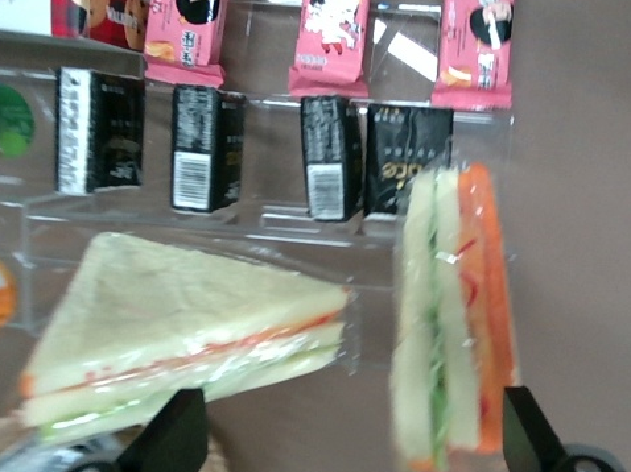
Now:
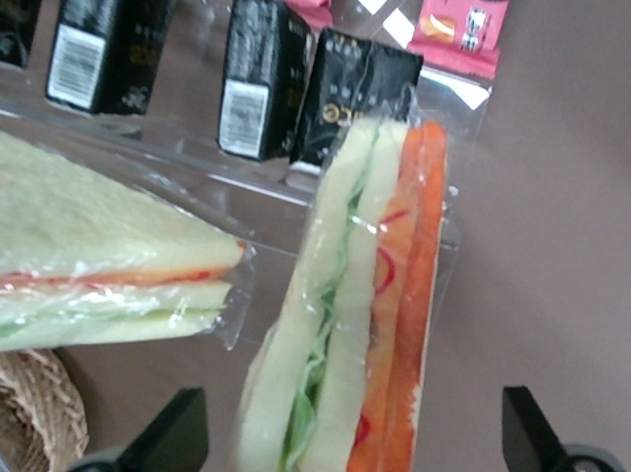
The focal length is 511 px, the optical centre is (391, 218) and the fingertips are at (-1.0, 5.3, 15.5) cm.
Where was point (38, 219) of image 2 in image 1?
[207, 302]
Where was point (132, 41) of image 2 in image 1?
[227, 150]
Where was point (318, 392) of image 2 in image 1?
[445, 386]
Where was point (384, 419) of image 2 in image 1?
[496, 397]
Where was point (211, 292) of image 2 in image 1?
[331, 331]
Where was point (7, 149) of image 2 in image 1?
[163, 255]
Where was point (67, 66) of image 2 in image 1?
[186, 181]
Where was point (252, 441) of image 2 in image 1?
[407, 428]
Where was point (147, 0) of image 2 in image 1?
[231, 115]
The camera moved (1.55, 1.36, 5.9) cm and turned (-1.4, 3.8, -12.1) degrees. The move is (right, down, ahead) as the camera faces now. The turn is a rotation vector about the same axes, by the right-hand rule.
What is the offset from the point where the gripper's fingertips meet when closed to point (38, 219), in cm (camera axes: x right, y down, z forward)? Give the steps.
Same point in image 1: (207, 302)
Lens distortion: small
Corrected for the turn = (207, 302) rotated by (1.4, -3.8, 12.1) degrees = (156, 246)
Parallax in x = 156 - 38 = 118 px
Pixels from centre = 156 - 391 = -235 px
Depth = (focal length * move right - pixels from centre * move ahead) / parallax = (511 * 1.55 - (-235) * 5.9) / 118 = (792.05 - (-1386.5)) / 118 = 2178.55 / 118 = 18.5 cm
Right of the camera = (x - centre x) * depth / focal length = (38 - 391) * 18.5 / 511 = -12.8 cm
Down from the camera = (y - centre y) * depth / focal length = (219 - 218) * 18.5 / 511 = 0.0 cm
Offset = (right, down, depth) - fingertips = (-12.8, 0.0, 18.5) - (-1.0, 5.3, 15.5) = (-11.8, -5.3, 3.0) cm
Is that point where the fingertips would close? no
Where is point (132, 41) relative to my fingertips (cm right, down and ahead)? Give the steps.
Same point in image 1: (227, 150)
Lens distortion: small
Corrected for the turn = (227, 150) rotated by (1.4, -3.8, 12.1) degrees = (208, 98)
Parallax in x = 208 - 132 = 76 px
Pixels from centre = 208 - 391 = -183 px
Depth = (focal length * move right - pixels from centre * move ahead) / parallax = (511 * 1.55 - (-183) * 5.9) / 76 = (792.05 - (-1079.7)) / 76 = 1871.75 / 76 = 24.6 cm
Right of the camera ≈ -12.6 cm
Down from the camera ≈ -8.6 cm
Offset = (right, down, depth) - fingertips = (-12.6, -8.6, 24.6) - (-1.0, 5.3, 15.5) = (-11.6, -13.9, 9.1) cm
Is that point where the fingertips would close? no
